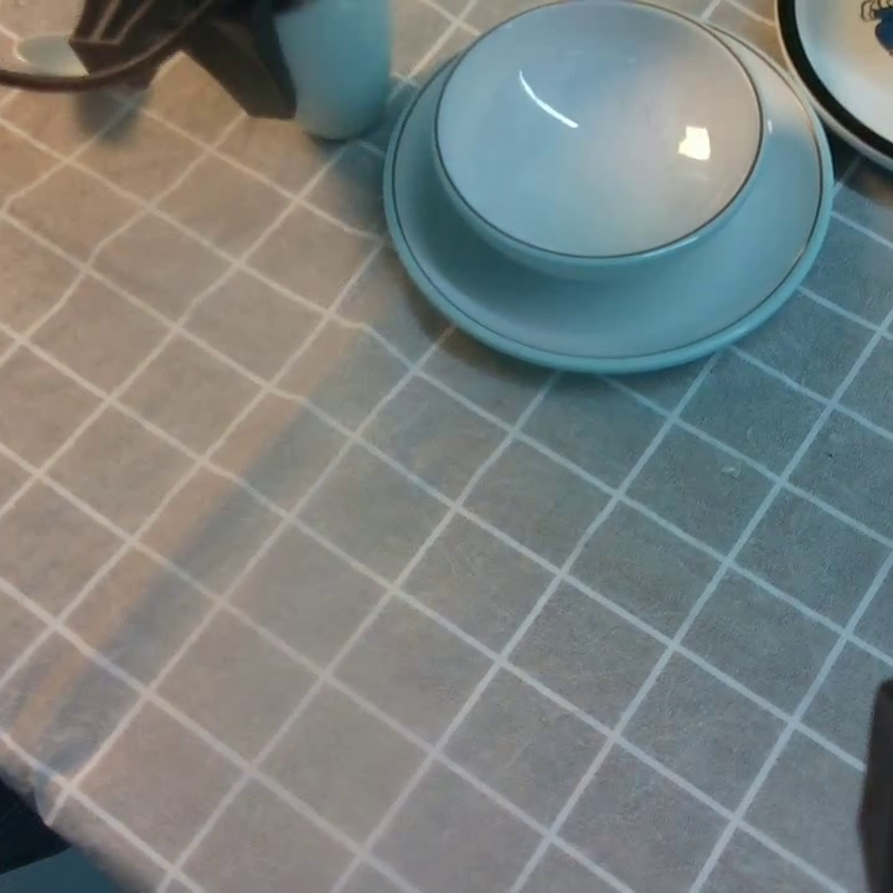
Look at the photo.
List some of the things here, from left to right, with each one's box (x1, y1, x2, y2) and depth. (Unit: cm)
1. light blue plate: [383, 35, 833, 373]; 44.1 cm
2. white bowl: [435, 0, 765, 278]; 43.7 cm

